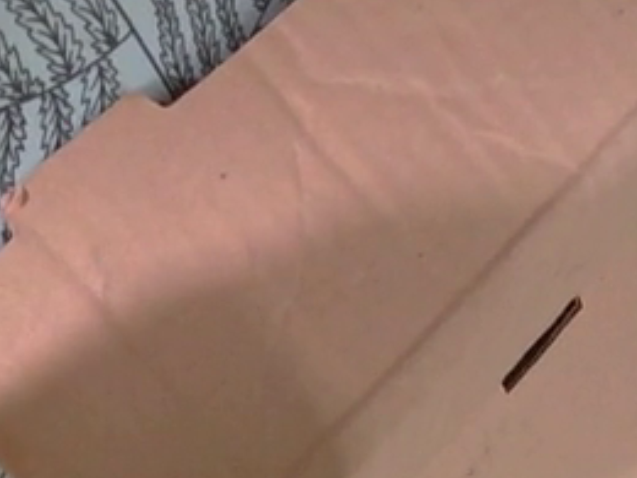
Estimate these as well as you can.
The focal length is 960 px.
Prompt: How far into the scene is pixel x=557, y=47, counting from the camera?
[A] 23.4 centimeters
[B] 11.9 centimeters
Response: [B]

Prompt: depth from camera for pixel x=182, y=312
[A] 6.0 centimeters
[B] 16.2 centimeters
[C] 9.8 centimeters
[D] 26.8 centimeters
Response: [C]

Prompt: Can you tell how far pixel x=268, y=310 is from the camera?
[A] 30.3 centimeters
[B] 17.6 centimeters
[C] 10.3 centimeters
Response: [C]

Prompt: How much distance separates the camera from pixel x=378, y=3?
[A] 15.4 centimeters
[B] 10.9 centimeters
[C] 21.9 centimeters
Response: [B]

Prompt: Depth to pixel x=256, y=214, please.
[A] 5.9 centimeters
[B] 3.4 centimeters
[C] 10.2 centimeters
Response: [C]

Prompt: How far into the scene is pixel x=344, y=138, counting from the camera?
[A] 10.6 centimeters
[B] 20.1 centimeters
Response: [A]

Prompt: Checking: how far is pixel x=268, y=310 from pixel x=378, y=3?
[A] 5.7 centimeters
[B] 3.7 centimeters
[C] 2.4 centimeters
[D] 9.0 centimeters
Response: [B]

Prompt: Camera distance of pixel x=368, y=327?
[A] 7.6 centimeters
[B] 10.8 centimeters
Response: [B]

